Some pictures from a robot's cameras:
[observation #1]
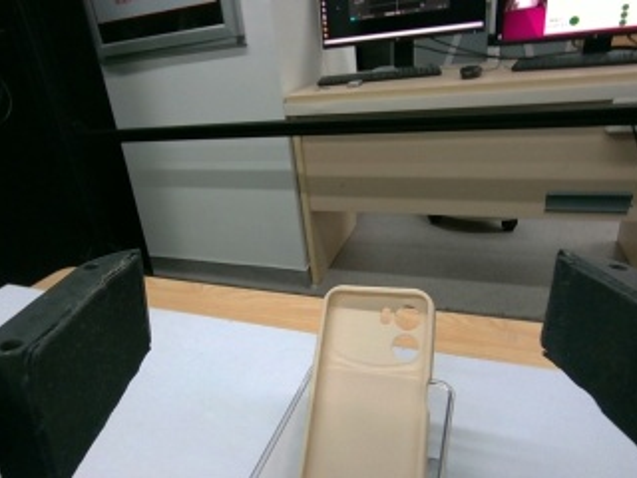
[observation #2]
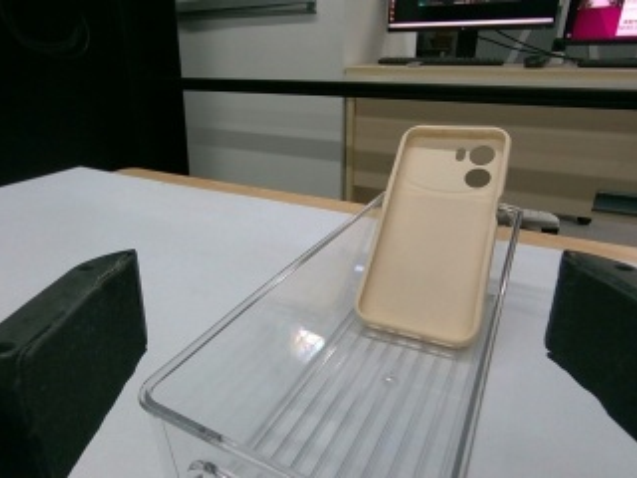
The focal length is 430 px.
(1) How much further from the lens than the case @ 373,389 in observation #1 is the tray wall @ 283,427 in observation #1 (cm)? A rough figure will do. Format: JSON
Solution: {"value_cm": 6}
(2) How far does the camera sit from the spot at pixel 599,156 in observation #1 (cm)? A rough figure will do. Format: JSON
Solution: {"value_cm": 120}
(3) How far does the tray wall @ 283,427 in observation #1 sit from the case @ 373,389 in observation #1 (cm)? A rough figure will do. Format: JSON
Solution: {"value_cm": 10}
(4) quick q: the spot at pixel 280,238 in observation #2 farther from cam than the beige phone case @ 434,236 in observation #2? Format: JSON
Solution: {"value": true}
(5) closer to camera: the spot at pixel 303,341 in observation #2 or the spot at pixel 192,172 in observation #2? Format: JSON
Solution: {"value": "spot at pixel 303,341 in observation #2"}
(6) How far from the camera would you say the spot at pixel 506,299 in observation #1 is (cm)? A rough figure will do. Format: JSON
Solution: {"value_cm": 152}
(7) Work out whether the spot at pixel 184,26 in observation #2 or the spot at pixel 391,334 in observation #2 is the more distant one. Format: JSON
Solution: {"value": "spot at pixel 184,26 in observation #2"}
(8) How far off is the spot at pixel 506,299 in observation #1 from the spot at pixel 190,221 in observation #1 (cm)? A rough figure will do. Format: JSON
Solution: {"value_cm": 126}
